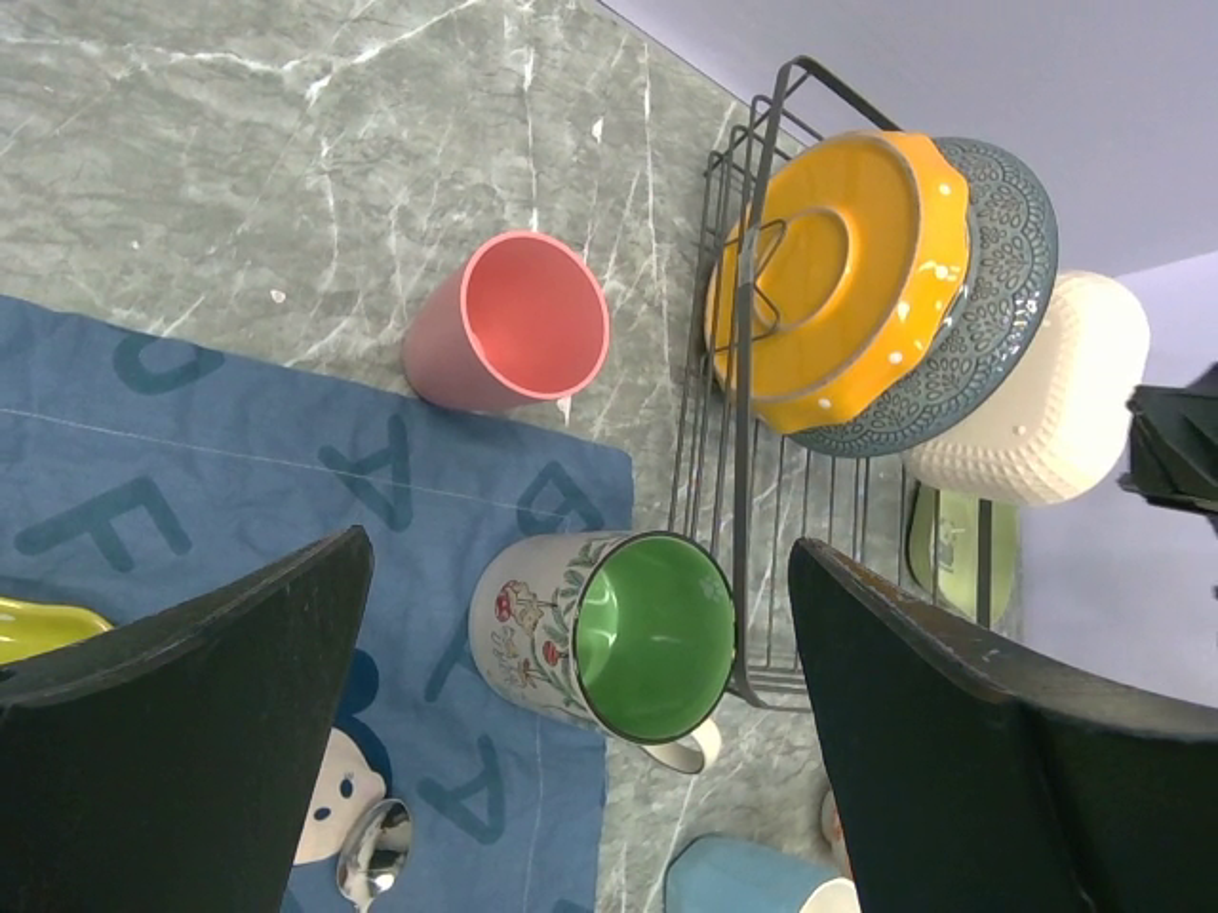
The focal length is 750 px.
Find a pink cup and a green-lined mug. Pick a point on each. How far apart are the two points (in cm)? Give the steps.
Pink cup: pixel (509, 333), depth ≈ 41.0 cm
Green-lined mug: pixel (602, 632), depth ≈ 44.7 cm
Difference across the image ≈ 18.0 cm
Depth difference = 44.7 - 41.0 = 3.7 cm
Total distance = √(difference across the image² + depth difference²) = √(18.0² + 3.7²) = 18.4 cm
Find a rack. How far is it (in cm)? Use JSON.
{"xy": [823, 503], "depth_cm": 61.4}
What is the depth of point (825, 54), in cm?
56.6
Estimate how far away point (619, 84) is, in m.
0.527
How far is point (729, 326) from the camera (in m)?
0.503
